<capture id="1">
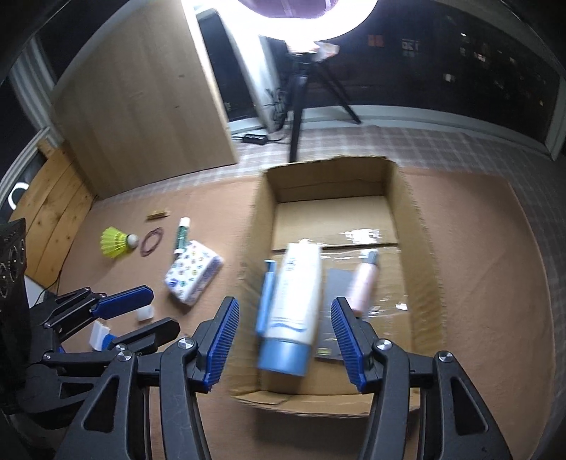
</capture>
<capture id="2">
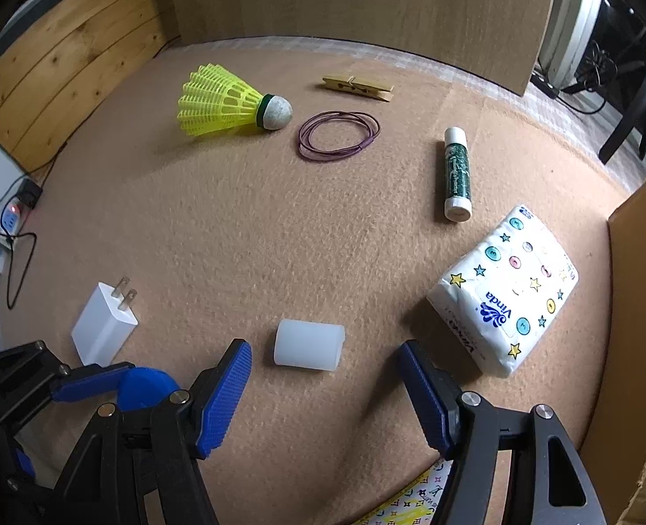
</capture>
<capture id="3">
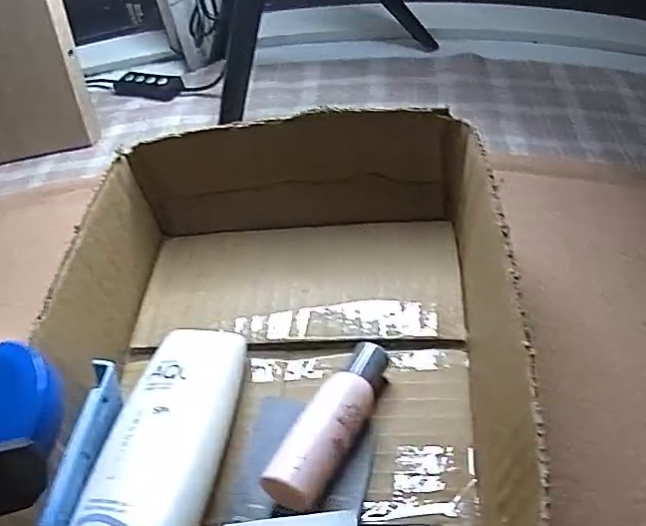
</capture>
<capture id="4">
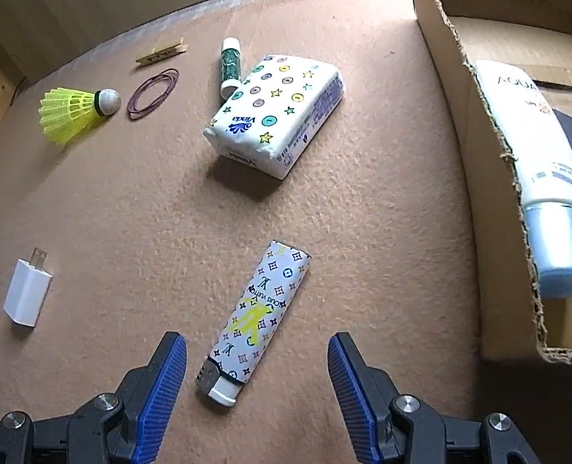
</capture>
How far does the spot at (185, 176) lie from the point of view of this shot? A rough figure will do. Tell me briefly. 207 millimetres, roughly.
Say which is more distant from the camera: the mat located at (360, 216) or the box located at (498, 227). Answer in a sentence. My answer is the mat.
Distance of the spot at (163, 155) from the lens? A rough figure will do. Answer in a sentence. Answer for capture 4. I'd estimate 222 millimetres.
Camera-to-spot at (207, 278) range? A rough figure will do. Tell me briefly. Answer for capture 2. Estimated at 145 millimetres.
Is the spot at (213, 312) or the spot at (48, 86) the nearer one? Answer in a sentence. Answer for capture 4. The spot at (213, 312) is the nearer one.
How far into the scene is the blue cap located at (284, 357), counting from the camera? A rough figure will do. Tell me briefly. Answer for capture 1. Estimated at 169 millimetres.
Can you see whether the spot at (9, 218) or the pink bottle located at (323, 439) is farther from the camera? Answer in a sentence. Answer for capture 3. The spot at (9, 218) is farther.
